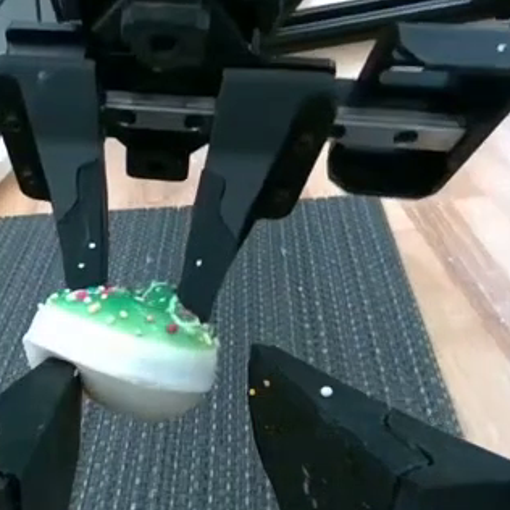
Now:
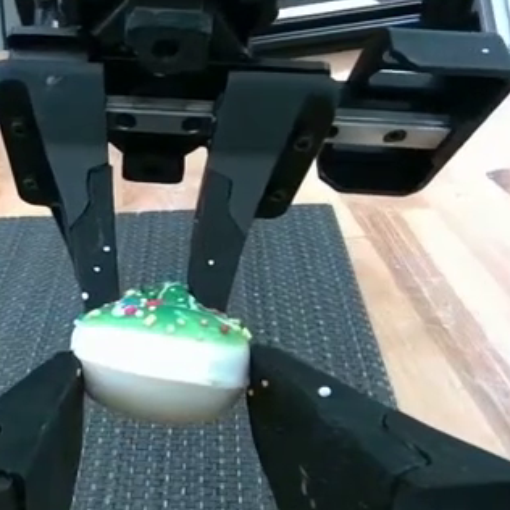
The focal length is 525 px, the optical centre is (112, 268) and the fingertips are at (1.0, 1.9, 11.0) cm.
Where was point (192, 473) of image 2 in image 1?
[238, 469]
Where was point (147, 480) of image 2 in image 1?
[192, 474]
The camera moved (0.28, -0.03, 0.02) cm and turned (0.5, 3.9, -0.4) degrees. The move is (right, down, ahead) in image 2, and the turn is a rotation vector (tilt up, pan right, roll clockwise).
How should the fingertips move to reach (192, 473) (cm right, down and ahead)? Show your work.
In image 1: (238, 469)
Lens distortion: small
Corrected for the turn = (238, 469) rotated by (-0.5, -3.9, 0.4) degrees = (200, 472)
Disparity in x = 200 - 192 = 8 px, too small to triangulate
Estimated depth ~ 20.6 cm
Right of the camera = (x - centre x) * depth / focal length = (192 - 112) * 20.6 / 525 = 3.1 cm
Down from the camera = (y - centre y) * depth / focal length = (473 - 268) * 20.6 / 525 = 8.0 cm
Offset = (right, down, depth) - fingertips = (3.1, 8.0, 20.6) - (1.0, 1.9, 11.0) = (2.1, 6.1, 9.6) cm
Between the fingers? no
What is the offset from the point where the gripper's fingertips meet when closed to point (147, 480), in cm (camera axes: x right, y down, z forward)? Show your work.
In image 1: (192, 474)
Lens distortion: small
Corrected for the turn = (192, 474) rotated by (-0.5, -3.9, 0.4) degrees = (155, 478)
Disparity in x = 155 - 147 = 8 px, too small to triangulate
Estimated depth ~ 20.7 cm
Right of the camera = (x - centre x) * depth / focal length = (147 - 112) * 20.7 / 525 = 1.4 cm
Down from the camera = (y - centre y) * depth / focal length = (480 - 268) * 20.7 / 525 = 8.4 cm
Offset = (right, down, depth) - fingertips = (1.4, 8.4, 20.7) - (1.0, 1.9, 11.0) = (0.4, 6.5, 9.7) cm
Between the fingers? no
